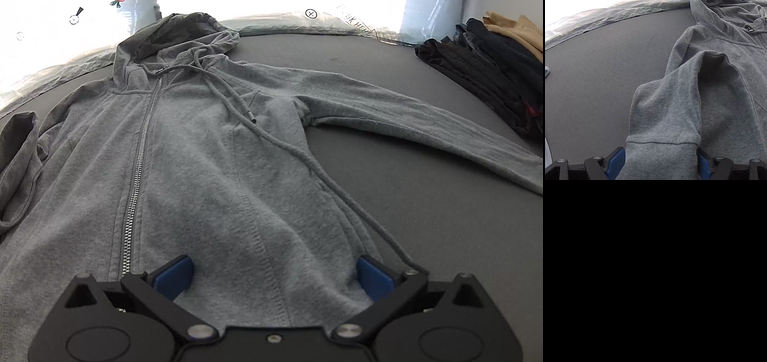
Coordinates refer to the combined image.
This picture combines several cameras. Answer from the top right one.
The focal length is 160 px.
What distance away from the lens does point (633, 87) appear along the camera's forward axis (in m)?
0.255

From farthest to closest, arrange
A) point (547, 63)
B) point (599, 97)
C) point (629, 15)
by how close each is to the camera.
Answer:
1. point (629, 15)
2. point (547, 63)
3. point (599, 97)

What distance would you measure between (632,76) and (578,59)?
17.0 centimetres

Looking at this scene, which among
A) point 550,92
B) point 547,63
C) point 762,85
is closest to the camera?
point 762,85

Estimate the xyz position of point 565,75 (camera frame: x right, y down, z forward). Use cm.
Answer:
(-19.5, -3.7, 32.0)

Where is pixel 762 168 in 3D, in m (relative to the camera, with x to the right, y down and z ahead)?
(0.063, 0.043, 0.073)

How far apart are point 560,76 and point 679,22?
1.005ft

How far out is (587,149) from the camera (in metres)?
0.194

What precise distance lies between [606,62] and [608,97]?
0.096 m

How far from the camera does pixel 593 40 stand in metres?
0.397

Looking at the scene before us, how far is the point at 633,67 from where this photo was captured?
0.944ft

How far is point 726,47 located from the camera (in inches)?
10.69

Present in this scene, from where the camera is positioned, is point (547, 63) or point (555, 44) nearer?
point (547, 63)

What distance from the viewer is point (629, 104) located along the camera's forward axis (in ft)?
0.764

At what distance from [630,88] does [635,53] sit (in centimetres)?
9.3

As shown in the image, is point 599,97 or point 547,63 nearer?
point 599,97

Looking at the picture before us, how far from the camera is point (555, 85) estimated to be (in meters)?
0.306

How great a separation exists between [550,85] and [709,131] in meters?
0.328

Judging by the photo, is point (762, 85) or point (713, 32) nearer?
point (762, 85)

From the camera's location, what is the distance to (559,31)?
454 mm

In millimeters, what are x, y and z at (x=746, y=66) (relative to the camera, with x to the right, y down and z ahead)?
(142, -41, 231)

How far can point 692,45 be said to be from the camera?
27.2 cm

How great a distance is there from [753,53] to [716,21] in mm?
106
